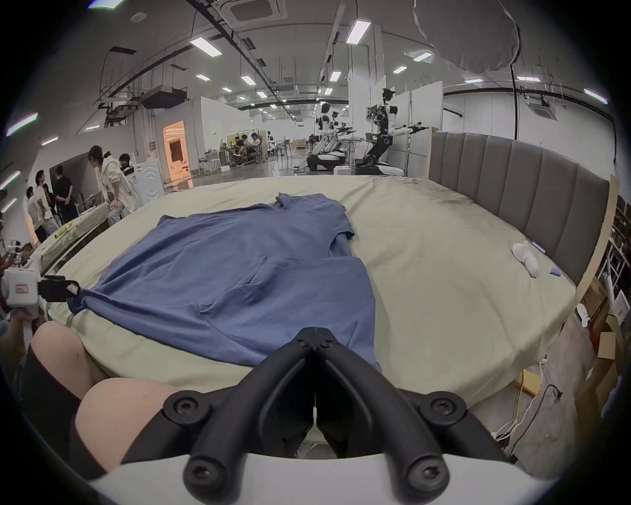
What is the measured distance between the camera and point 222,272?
11.65 inches

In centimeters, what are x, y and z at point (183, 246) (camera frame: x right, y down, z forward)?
(-31.8, -1.7, 37.8)

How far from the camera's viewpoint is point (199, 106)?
4554mm

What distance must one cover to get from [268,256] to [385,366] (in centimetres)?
25.5

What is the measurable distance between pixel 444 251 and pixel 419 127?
2.585 m

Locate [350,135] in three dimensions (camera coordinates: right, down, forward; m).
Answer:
(0.830, -2.786, 3.827)

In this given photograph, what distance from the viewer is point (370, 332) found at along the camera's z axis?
19.0 centimetres

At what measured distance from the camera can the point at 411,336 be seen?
0.189 m

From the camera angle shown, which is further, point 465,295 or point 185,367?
point 465,295

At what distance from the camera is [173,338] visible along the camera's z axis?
6.91 inches

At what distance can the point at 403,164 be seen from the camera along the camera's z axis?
10.550ft

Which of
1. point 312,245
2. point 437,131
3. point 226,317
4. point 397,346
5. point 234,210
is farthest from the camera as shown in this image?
point 437,131

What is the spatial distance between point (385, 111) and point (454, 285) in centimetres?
266.2

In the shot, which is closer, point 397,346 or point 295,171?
point 397,346

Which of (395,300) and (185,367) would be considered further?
(395,300)

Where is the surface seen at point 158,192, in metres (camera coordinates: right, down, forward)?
(-2.482, -0.950, 2.170)

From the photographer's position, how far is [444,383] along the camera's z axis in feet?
0.431

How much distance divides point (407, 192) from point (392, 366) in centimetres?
76.7

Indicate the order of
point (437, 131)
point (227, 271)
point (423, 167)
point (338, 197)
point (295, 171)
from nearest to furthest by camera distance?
1. point (227, 271)
2. point (338, 197)
3. point (437, 131)
4. point (423, 167)
5. point (295, 171)

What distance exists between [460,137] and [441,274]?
951mm

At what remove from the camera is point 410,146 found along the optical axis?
9.255 feet

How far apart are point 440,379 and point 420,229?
1.216ft

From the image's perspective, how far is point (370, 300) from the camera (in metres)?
0.225
